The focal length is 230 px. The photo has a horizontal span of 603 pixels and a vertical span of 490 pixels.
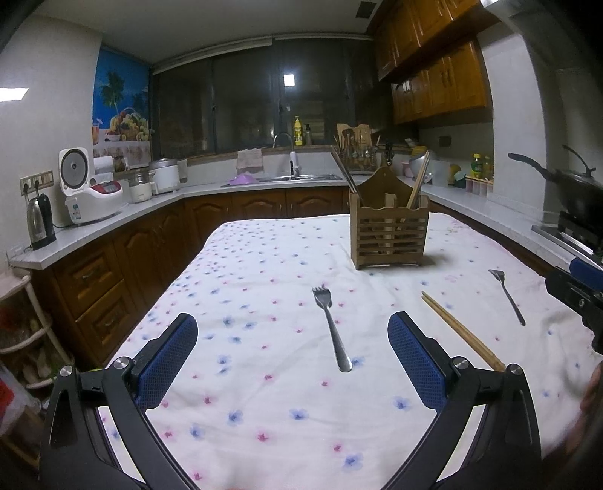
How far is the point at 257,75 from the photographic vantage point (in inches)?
68.47

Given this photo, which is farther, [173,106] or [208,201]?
[173,106]

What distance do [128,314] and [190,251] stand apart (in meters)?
0.754

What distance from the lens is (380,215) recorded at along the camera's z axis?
381 mm

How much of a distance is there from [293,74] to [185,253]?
1.820 m

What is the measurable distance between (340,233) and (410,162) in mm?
1157

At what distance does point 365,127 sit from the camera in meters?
1.610

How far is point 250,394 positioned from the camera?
189mm

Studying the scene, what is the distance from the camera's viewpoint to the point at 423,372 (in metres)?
0.068

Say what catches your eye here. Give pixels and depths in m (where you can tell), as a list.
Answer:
- rice cooker [88,192]
- slatted wooden utensil holder [389,234]: 0.394 m
- white floral tablecloth [263,271]: 0.426 m
- wok [580,188]
- sink [320,177]
- steel fork [332,327]: 0.277 m

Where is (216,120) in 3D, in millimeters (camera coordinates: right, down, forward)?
(-706, -1220, 1903)

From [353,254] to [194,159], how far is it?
1940 millimetres

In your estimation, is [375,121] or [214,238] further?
[375,121]

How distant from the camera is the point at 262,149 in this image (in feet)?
5.983

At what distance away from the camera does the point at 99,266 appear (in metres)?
0.725

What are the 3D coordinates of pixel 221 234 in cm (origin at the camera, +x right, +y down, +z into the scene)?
(-19.6, -3.9, 64.7)

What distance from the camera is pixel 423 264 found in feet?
1.351
